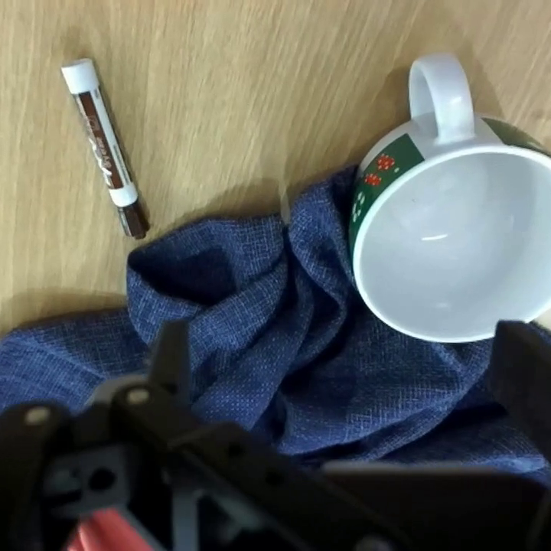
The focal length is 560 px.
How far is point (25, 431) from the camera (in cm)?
10.1
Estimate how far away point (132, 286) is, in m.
0.388
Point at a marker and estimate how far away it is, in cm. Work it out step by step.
Pixel: (79, 75)
Edges: (74, 61), (143, 237)
Span in the image = √((143 − 74)² + (237 − 61)²) = 189 px
Actual span ≈ 11.7 cm
Distance from the camera = focal length × actual span ÷ span in the image = 560 × 11.7 ÷ 189 = 34.7 cm
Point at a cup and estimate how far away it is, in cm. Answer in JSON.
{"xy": [474, 220], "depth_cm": 36.0}
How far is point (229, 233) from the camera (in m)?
0.370
